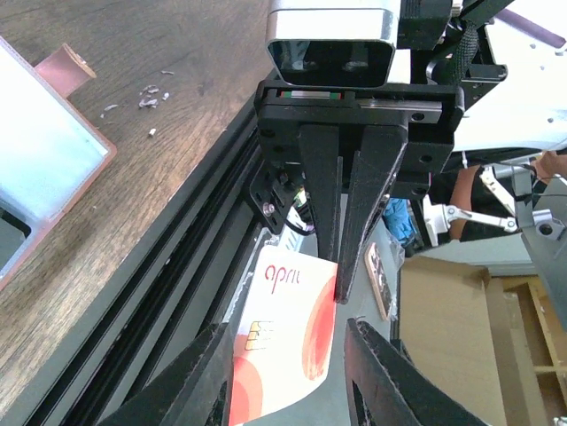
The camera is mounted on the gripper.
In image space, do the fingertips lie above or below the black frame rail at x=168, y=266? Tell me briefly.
The fingertips appear below the black frame rail at x=168, y=266 in the camera image.
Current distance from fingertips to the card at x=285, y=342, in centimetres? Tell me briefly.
The card at x=285, y=342 sits 2.9 centimeters from the gripper's fingertips.
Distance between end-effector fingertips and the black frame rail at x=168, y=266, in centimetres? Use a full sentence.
The black frame rail at x=168, y=266 is located 19.6 centimeters from the end effector's fingertips.
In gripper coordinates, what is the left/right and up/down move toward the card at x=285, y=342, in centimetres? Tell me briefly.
Move the gripper 0.1 centimeters left and 2.1 centimeters down.
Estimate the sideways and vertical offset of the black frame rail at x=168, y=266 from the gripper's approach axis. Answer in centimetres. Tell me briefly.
Go 9.2 centimeters left and 7.7 centimeters down.
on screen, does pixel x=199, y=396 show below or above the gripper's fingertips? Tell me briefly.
In the photo, pixel x=199, y=396 is below the gripper's fingertips.
